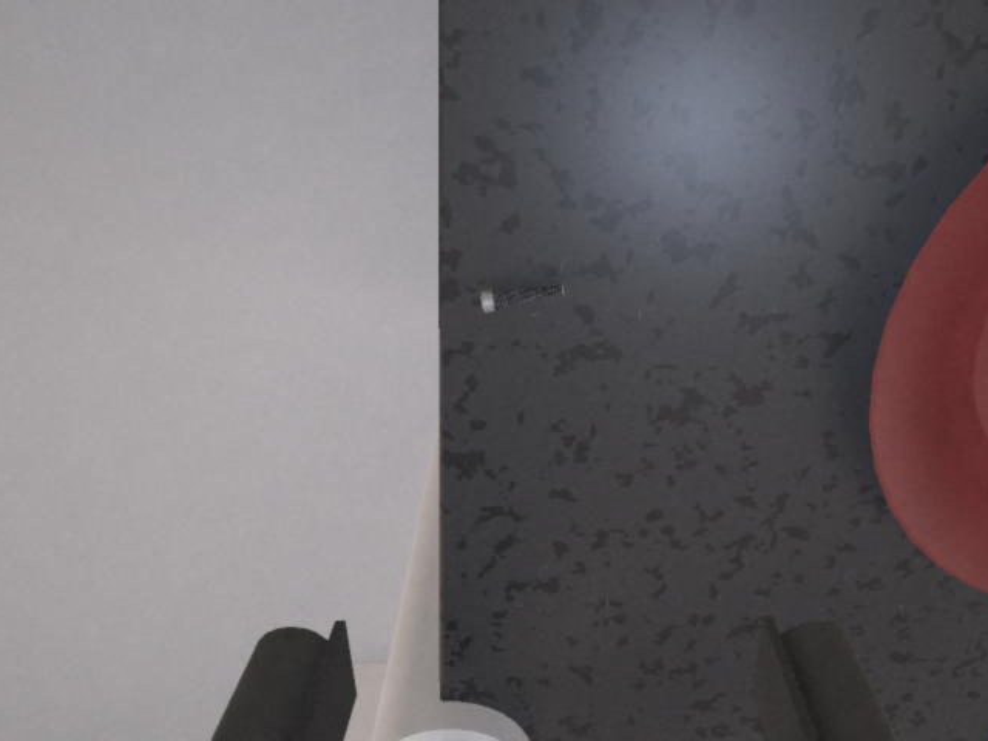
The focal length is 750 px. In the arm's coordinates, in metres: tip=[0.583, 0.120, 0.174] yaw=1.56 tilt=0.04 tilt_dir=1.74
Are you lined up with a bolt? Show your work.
Bolt: pixel (517, 295)
Going straight down, the gripper lands at: (533, 276)
Error right in the image ≈ -0.007 m
Error up in the image ≈ -0.006 m
Image right, in the arm's axes = (cos(yaw), sin(yaw)) = (cos(1.56), sin(1.56)) = (0.011, 1.000)
Image up, in the arm's axes = (-sin(yaw), cos(yaw)) = (-1.000, 0.011)
Move = error right · image right + error up · image up = -0.007 · (0.011, 1.000) + (-0.006) · (-1.000, 0.011) = (0.006, -0.007) m
New position = tip + move = (0.583, 0.120) + (0.006, -0.007) = (0.589, 0.113) m
Length of the move = √(0.006² + (-0.007)²) = 0.009 m
Lined up (within 0.02 m)? 0.009 < 0.02, so yes
